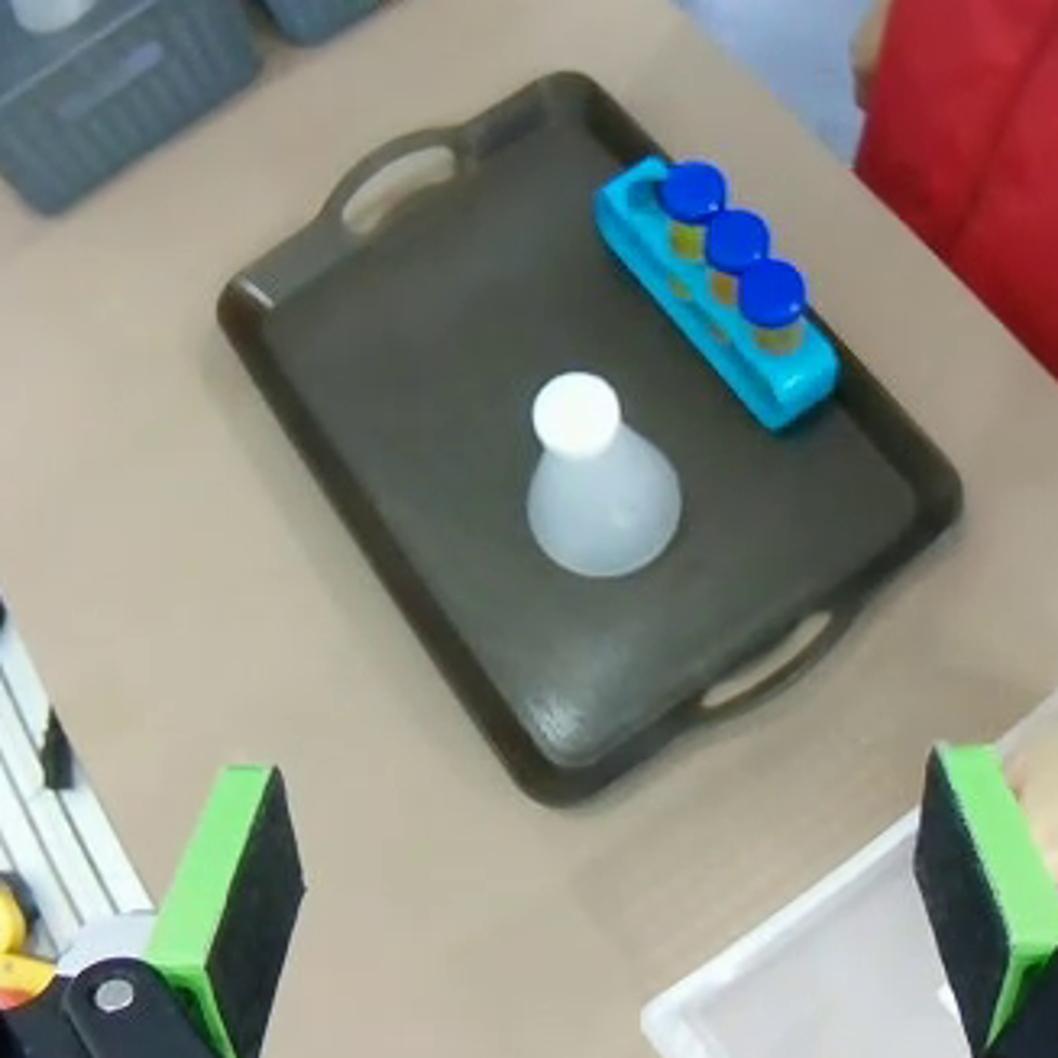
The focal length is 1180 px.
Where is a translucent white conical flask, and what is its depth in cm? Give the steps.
Pixel: (606, 493)
Edge pixels: (535, 475), (674, 475)
Size in the image = 674 - 535 = 139 px
True size ≈ 7.1 cm
Distance from the camera = focal length · true size / size in the image = 1180 · 7.1 / 139 = 60.3 cm
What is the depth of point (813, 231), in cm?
71.2
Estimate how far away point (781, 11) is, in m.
1.935
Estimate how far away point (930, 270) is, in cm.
69.2
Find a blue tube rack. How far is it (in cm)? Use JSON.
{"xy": [787, 386], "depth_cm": 61.7}
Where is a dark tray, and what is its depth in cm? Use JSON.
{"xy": [406, 328], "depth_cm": 71.4}
